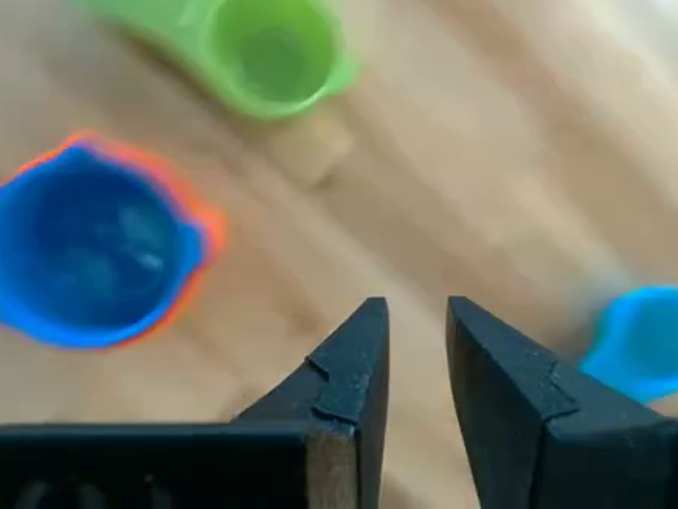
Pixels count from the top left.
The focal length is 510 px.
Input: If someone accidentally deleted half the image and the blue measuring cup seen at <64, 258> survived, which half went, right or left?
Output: right
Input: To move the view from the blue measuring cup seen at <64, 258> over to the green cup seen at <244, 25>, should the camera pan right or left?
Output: right
